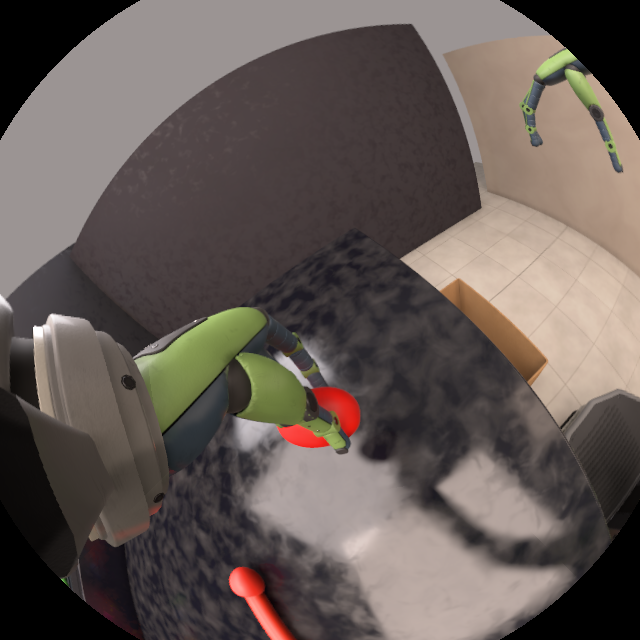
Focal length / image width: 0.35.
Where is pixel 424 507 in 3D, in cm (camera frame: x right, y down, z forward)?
(11.5, 20.7, 16.2)

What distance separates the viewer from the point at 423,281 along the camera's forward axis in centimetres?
36.4

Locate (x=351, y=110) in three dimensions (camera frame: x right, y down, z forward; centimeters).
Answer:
(18.2, -121.0, 86.1)

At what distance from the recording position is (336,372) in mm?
345

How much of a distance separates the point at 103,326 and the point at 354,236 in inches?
64.14

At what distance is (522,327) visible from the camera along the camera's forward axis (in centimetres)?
79.8

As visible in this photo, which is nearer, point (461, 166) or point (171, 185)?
point (171, 185)

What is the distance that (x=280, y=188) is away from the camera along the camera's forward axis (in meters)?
1.094

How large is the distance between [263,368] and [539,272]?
161.2 centimetres

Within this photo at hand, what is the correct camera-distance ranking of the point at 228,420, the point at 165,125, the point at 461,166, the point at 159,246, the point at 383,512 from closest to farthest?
the point at 383,512 → the point at 228,420 → the point at 165,125 → the point at 159,246 → the point at 461,166

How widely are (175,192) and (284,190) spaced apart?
643mm

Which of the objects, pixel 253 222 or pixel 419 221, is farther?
pixel 419 221

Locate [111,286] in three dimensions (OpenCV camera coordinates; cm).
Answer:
(-149.9, -24.1, 107.5)

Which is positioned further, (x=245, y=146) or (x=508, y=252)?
(x=508, y=252)

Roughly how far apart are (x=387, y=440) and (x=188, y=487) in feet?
1.439

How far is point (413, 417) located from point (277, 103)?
1.427 meters

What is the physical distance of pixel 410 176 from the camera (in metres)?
1.194

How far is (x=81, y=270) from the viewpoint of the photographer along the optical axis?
35.35 inches

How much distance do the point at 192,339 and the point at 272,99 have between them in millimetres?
1379

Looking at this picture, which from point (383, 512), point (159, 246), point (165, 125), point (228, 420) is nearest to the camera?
point (383, 512)

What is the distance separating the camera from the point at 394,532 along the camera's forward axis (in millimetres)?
156

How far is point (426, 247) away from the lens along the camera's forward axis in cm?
151.9

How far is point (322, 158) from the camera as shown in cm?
103.3
